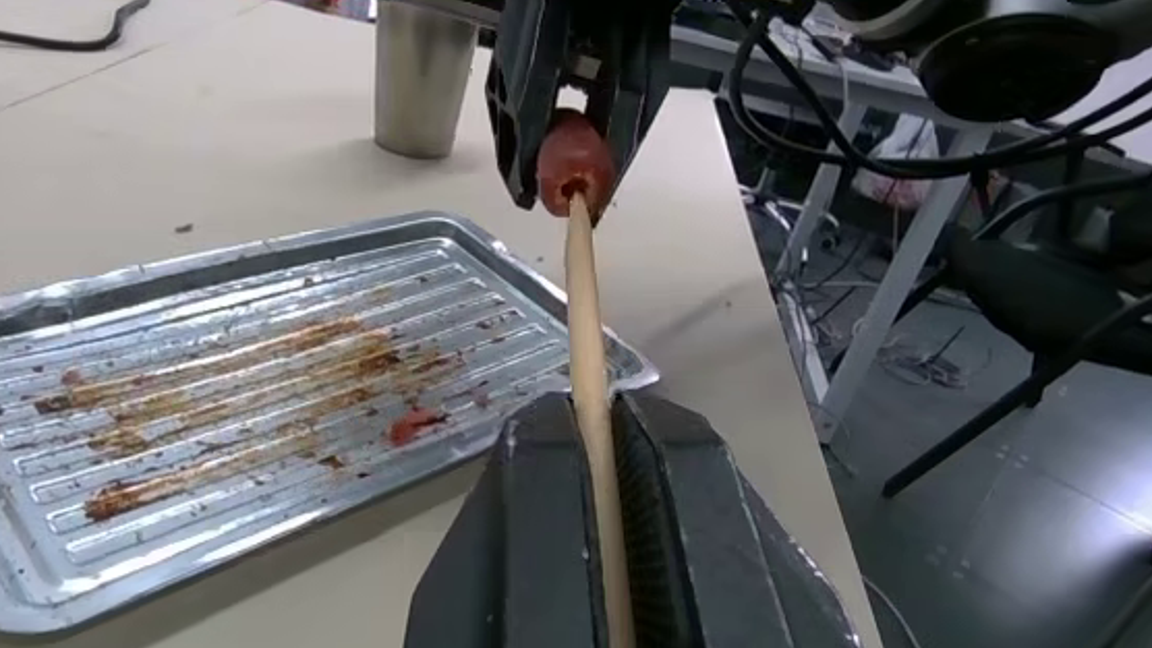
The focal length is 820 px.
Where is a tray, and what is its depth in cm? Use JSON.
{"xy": [110, 433], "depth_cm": 24.1}
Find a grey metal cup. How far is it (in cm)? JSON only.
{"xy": [423, 46], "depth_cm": 44.1}
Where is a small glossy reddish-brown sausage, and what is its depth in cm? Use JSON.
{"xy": [574, 164], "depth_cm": 16.5}
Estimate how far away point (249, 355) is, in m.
0.285
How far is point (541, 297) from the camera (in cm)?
35.3
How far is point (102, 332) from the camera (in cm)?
27.7
